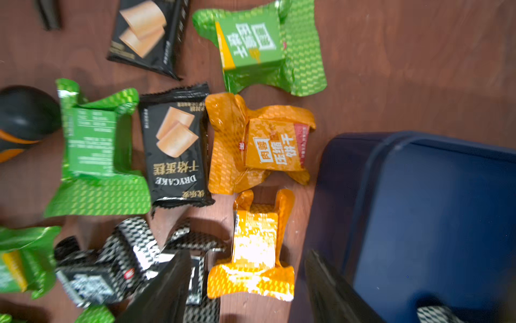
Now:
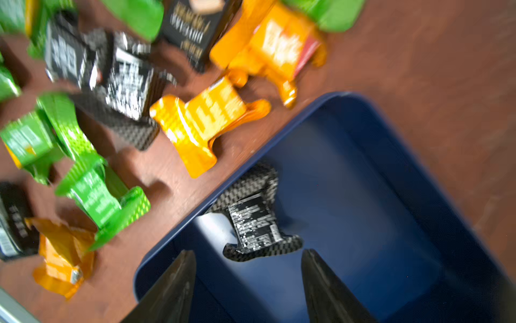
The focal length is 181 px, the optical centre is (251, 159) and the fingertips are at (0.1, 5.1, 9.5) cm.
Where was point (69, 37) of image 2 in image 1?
[87, 269]
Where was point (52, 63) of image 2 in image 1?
[81, 298]
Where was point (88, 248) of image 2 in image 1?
out of view
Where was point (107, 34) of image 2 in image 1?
[119, 237]
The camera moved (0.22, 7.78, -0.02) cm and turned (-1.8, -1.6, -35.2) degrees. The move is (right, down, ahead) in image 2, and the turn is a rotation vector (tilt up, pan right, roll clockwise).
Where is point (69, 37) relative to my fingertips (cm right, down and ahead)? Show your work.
Match in image 1: (87, 269)
Lens distortion: small, but non-square pixels can throw off triangulation
Depth by eye ≈ 14.1 cm
Right of the camera ≈ -14.2 cm
Down from the camera ≈ -8.9 cm
Offset = (right, down, depth) − fingertips = (-14.2, -8.9, 14.1) − (0.1, 5.1, 9.5) = (-14.3, -14.0, 4.6) cm
Would the fingertips close on that exact spot? no
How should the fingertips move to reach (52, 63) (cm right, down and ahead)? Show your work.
Match in image 1: (81, 298)
Lens distortion: small, but non-square pixels can throw off triangulation
Depth by eye ≈ 15.0 cm
Right of the camera ≈ -16.6 cm
Down from the camera ≈ -7.5 cm
Offset = (right, down, depth) − fingertips = (-16.6, -7.5, 15.0) − (0.1, 5.1, 9.5) = (-16.7, -12.6, 5.5) cm
Would the fingertips close on that exact spot? no
